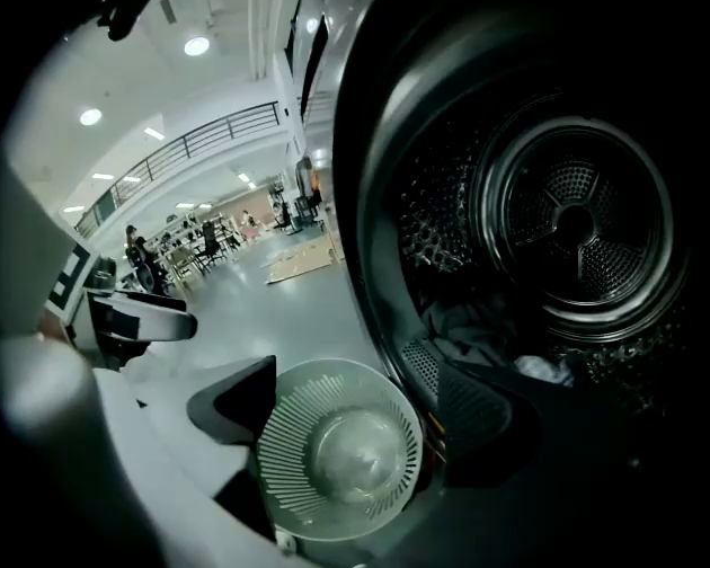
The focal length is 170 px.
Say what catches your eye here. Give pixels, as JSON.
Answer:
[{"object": "dark drum", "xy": [576, 231]}]

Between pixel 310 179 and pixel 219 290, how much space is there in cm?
237.7

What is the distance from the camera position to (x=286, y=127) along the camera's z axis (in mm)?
3087

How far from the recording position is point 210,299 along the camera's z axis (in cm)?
161.1

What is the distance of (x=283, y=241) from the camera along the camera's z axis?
307.5 cm

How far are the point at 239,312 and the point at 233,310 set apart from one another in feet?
0.37

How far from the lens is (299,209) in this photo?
385.1cm

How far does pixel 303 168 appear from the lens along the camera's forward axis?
2.69 metres

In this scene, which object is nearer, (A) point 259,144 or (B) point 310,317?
(B) point 310,317

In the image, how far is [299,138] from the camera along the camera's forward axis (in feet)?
9.10

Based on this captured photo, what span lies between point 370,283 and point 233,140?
503.0cm

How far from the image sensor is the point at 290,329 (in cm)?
90.8

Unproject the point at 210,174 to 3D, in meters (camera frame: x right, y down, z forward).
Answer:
(-3.707, -2.778, 3.094)

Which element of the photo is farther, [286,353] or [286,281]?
[286,281]

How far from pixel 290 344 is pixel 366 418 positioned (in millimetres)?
527

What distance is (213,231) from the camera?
10.805 ft

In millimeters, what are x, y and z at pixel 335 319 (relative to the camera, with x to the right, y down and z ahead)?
(-105, 190, 899)

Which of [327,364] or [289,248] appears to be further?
[289,248]
